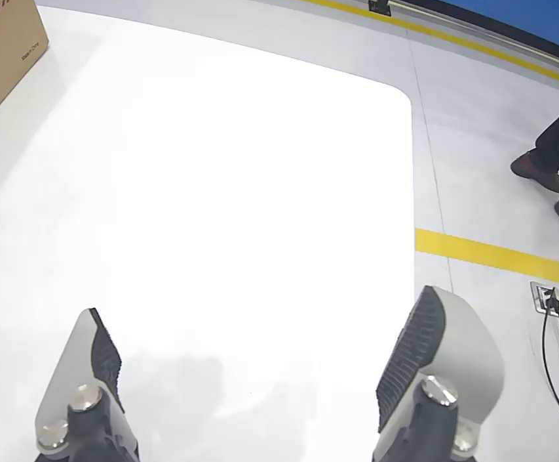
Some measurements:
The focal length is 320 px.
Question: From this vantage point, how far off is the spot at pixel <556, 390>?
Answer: about 986 mm

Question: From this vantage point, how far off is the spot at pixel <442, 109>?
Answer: about 1698 mm

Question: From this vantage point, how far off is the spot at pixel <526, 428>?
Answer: about 898 mm

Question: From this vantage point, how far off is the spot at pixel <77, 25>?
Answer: about 397 mm

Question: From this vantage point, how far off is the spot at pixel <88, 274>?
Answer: about 232 mm

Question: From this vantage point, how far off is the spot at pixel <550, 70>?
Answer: about 2216 mm

